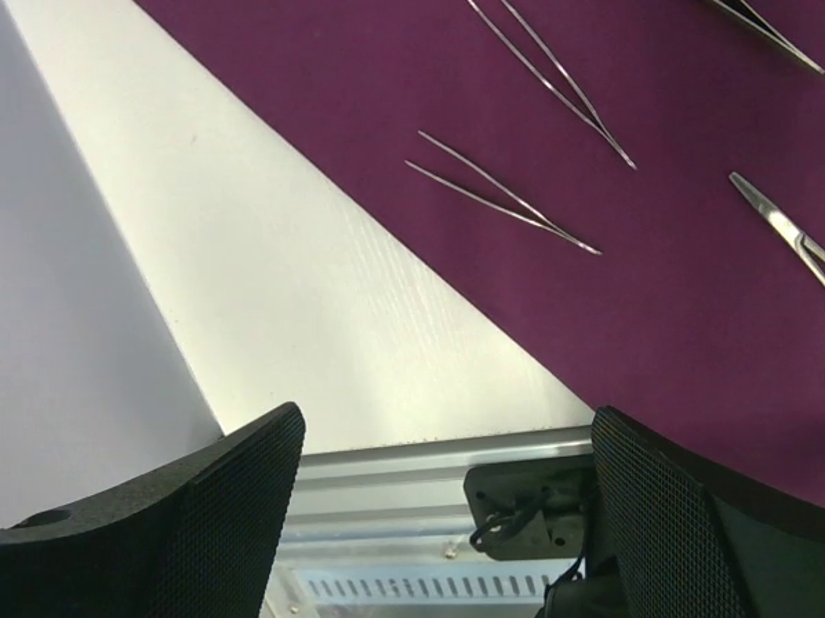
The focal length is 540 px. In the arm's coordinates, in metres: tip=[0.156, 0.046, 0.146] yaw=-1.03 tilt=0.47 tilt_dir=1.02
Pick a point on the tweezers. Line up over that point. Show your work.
Tweezers: at (538, 220)
Spot straight below the gripper: (511, 260)
Offset right in the picture ≈ 0.013 m
Offset up in the picture ≈ 0.021 m
Picture right, in the arm's axes = (cos(yaw), sin(yaw)) = (cos(-1.03), sin(-1.03)) = (0.515, -0.857)
Picture up, in the arm's axes = (-sin(yaw), cos(yaw)) = (0.857, 0.515)
Move = offset right * picture right + offset up * picture up = 0.013 * (0.515, -0.857) + 0.021 * (0.857, 0.515) = (0.025, 0.000) m
Target = tip + move = (0.156, 0.046) + (0.025, 0.000) = (0.181, 0.046) m
Length of the move = sqrt(0.025^2 + 0.000^2) = 0.025 m
Already lined up (within 0.02 m)? 0.025 >= 0.02, so no
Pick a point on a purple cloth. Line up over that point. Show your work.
Purple cloth: at (700, 327)
Spot straight below the gripper: (511, 260)
Offset right in the picture ≈ 0.095 m
Offset up in the picture ≈ -0.027 m
Picture right, in the arm's axes = (cos(yaw), sin(yaw)) = (cos(-1.03), sin(-1.03)) = (0.515, -0.857)
Picture up, in the arm's axes = (-sin(yaw), cos(yaw)) = (0.857, 0.515)
Move = offset right * picture right + offset up * picture up = 0.095 * (0.515, -0.857) + (-0.027) * (0.857, 0.515) = (0.026, -0.095) m
Target = tip + move = (0.156, 0.046) + (0.026, -0.095) = (0.182, -0.049) m
Length of the move = sqrt(0.026^2 + (-0.095)^2) = 0.098 m
Already lined up (within 0.02 m)? 0.098 >= 0.02, so no
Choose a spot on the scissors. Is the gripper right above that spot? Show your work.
Scissors: at (804, 247)
Spot straight below the gripper: (511, 260)
Offset right in the picture ≈ 0.130 m
Offset up in the picture ≈ 0.016 m
Picture right, in the arm's axes = (cos(yaw), sin(yaw)) = (cos(-1.03), sin(-1.03)) = (0.515, -0.857)
Picture up, in the arm's axes = (-sin(yaw), cos(yaw)) = (0.857, 0.515)
Move = offset right * picture right + offset up * picture up = 0.130 * (0.515, -0.857) + 0.016 * (0.857, 0.515) = (0.081, -0.103) m
Target = tip + move = (0.156, 0.046) + (0.081, -0.103) = (0.237, -0.057) m
Length of the move = sqrt(0.081^2 + (-0.103)^2) = 0.131 m
Lined up (within 0.02 m)? 0.131 >= 0.02, so no
